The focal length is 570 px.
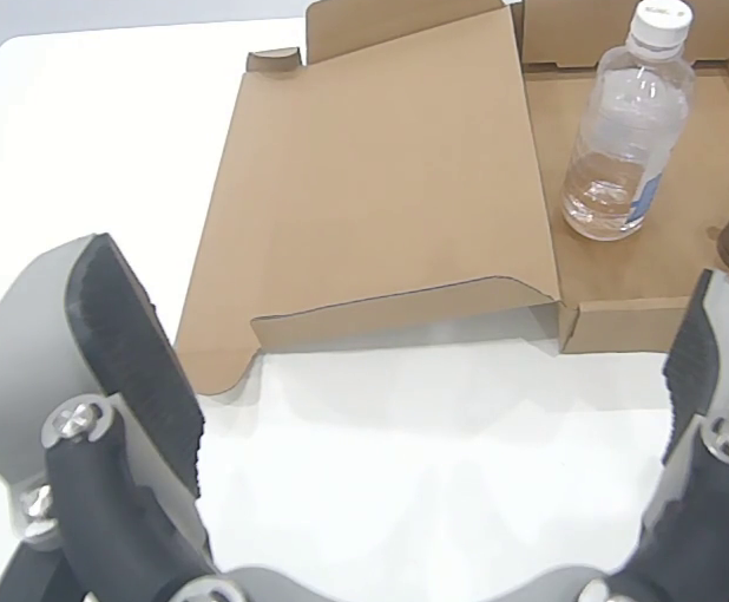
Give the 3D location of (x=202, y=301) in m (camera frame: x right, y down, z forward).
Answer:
(-0.121, 0.000, 0.433)

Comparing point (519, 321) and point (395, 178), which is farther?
point (395, 178)

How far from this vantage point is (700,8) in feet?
1.507

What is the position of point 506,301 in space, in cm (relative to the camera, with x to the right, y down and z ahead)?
(8.4, 0.1, 33.3)

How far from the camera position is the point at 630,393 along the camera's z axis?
0.368 meters

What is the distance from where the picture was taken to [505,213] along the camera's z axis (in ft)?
1.232

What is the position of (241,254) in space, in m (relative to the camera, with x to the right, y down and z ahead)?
(-0.096, -0.036, 0.447)

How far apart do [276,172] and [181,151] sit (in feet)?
0.352

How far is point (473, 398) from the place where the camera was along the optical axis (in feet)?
1.245

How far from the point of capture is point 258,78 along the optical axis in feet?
1.815

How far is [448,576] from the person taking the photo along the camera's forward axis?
1.091ft

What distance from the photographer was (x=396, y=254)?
1.295ft

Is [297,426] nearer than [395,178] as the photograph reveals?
Yes

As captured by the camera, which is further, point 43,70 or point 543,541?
point 43,70

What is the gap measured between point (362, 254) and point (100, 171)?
281 mm

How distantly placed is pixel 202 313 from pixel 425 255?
171mm

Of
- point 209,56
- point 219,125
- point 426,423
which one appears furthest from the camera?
point 209,56

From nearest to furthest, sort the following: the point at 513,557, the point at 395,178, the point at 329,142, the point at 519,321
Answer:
the point at 513,557, the point at 519,321, the point at 395,178, the point at 329,142

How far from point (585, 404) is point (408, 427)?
0.117m

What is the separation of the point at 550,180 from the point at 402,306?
206 mm

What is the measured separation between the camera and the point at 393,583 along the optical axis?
33.5 centimetres

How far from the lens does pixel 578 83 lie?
50.5 cm

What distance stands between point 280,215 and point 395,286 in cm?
12.9
